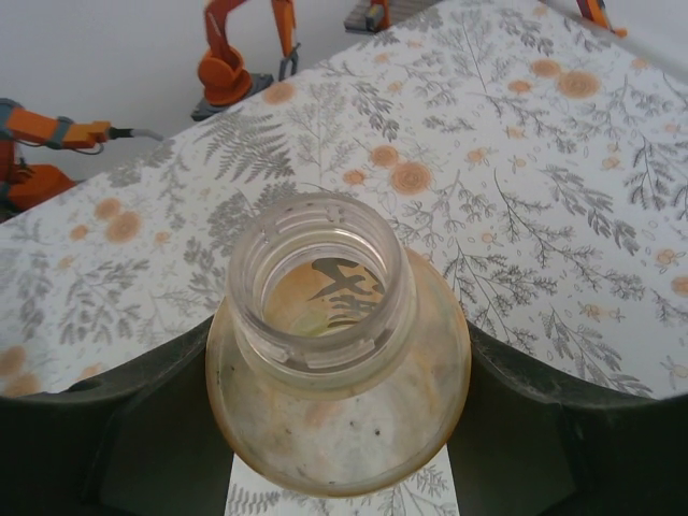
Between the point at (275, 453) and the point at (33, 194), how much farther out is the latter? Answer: approx. 47 centimeters
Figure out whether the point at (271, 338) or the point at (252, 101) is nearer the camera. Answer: the point at (271, 338)
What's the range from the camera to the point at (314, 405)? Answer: approx. 8 centimeters
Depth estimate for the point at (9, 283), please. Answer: approx. 44 centimeters
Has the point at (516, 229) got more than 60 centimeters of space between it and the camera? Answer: no
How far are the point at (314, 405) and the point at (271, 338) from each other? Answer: approx. 2 centimeters
